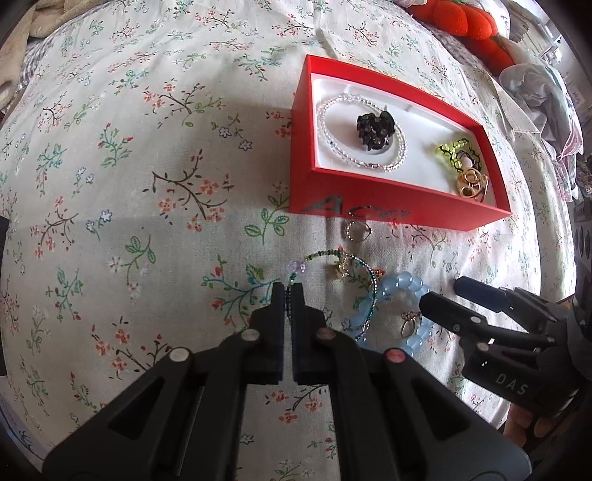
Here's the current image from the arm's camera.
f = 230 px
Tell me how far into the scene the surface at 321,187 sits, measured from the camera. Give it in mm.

About 107 millimetres

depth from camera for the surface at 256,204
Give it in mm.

About 142 millimetres

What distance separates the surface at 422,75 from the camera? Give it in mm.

About 254 millimetres

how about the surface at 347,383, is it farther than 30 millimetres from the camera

Yes

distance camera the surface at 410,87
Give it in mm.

About 125 millimetres

